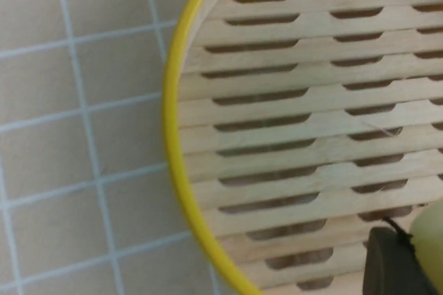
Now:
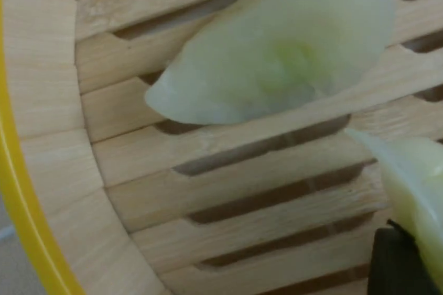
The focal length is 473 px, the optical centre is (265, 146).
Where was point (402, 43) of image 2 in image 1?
[345, 109]
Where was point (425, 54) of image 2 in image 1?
[354, 116]
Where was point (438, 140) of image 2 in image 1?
[354, 160]
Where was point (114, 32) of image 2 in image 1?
[203, 74]
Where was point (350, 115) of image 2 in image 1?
[315, 139]
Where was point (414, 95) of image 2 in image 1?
[346, 135]
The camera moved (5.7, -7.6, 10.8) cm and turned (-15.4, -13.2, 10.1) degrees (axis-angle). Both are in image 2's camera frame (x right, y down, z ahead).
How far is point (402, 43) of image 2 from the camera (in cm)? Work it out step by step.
In image 1: (345, 109)
Lens distortion: small
Without the rotation = (345, 109) rotated by (15.4, 13.2, -10.1) degrees = (452, -59)
Parallax in y = -59 - 43 = -102 px
Pixels from centre = -59 - 146 = -205 px
Depth = (focal length * move down - pixels from centre * move ahead) / parallax = (473 * (-7.6) - (-205) * 10.8) / (-102) = (-3594.8 - (-2214)) / (-102) = -1380.8 / (-102) = 13.5 cm
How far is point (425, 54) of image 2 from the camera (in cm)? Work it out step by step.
In image 1: (354, 116)
Lens distortion: small
Without the rotation = (354, 116) rotated by (15.4, 13.2, -10.1) degrees = (464, -53)
Parallax in y = -53 - 54 = -107 px
Pixels from centre = -53 - 146 = -199 px
Depth = (focal length * move down - pixels from centre * move ahead) / parallax = (473 * (-7.6) - (-199) * 10.8) / (-107) = (-3594.8 - (-2149.2)) / (-107) = -1445.6 / (-107) = 13.5 cm
